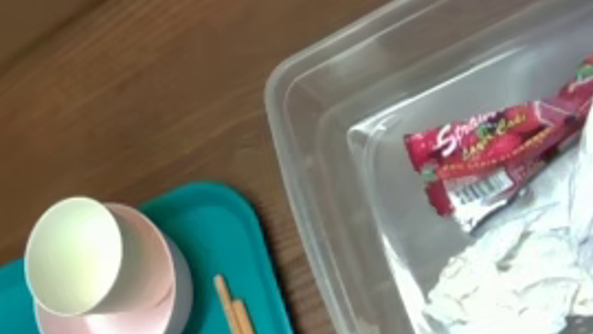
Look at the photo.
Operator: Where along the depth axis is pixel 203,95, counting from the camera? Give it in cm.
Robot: ~53.6 centimeters.
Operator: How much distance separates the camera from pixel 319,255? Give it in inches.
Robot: ~14.3 inches.
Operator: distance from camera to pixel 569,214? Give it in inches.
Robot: ~15.4 inches.
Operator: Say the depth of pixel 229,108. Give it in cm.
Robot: ~52.5 centimeters.
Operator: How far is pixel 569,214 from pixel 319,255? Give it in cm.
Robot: ~13.2 centimeters.
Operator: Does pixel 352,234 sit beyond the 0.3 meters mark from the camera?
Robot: Yes.
